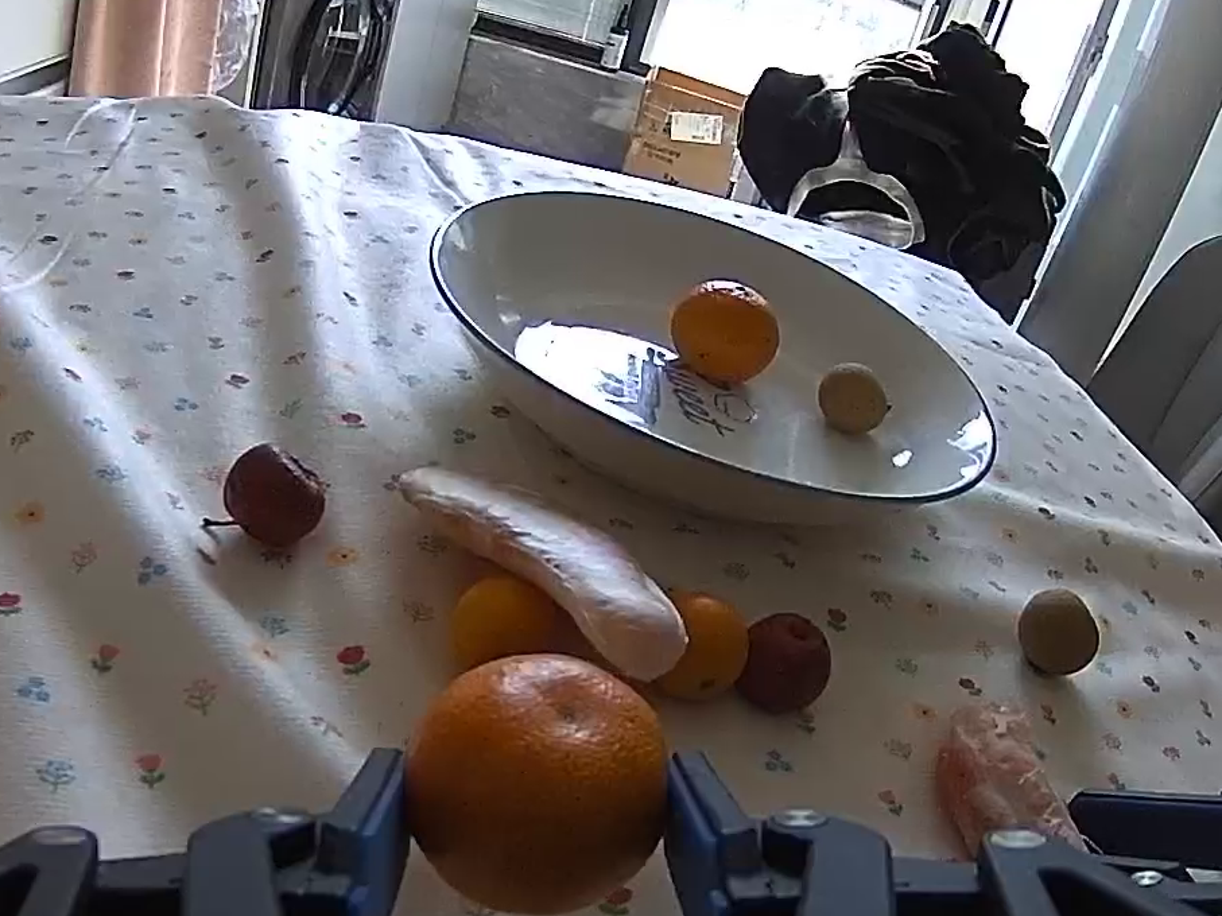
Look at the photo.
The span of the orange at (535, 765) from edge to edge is 3.6 centimeters.
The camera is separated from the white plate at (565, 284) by 38.2 centimeters.
